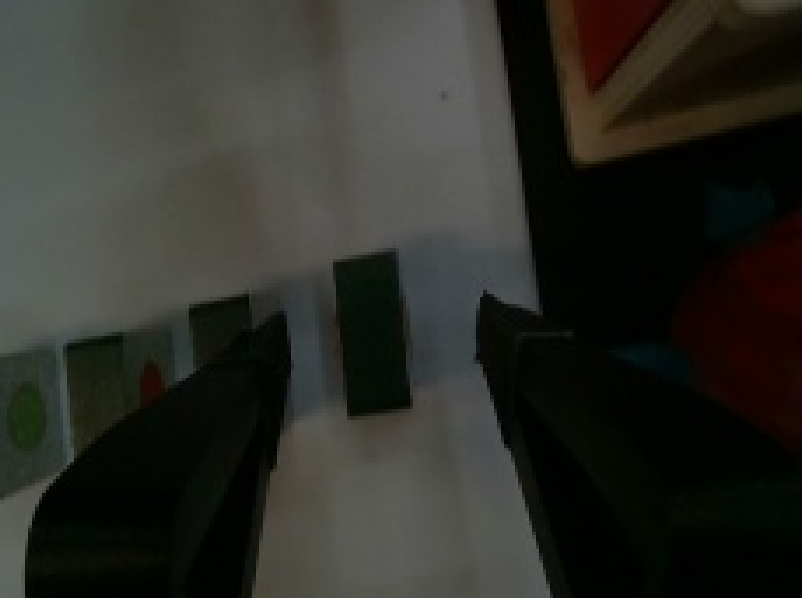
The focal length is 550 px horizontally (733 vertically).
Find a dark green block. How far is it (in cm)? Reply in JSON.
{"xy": [369, 288], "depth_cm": 17.5}
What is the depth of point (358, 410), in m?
0.17
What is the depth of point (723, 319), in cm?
16.5
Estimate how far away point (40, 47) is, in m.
0.23
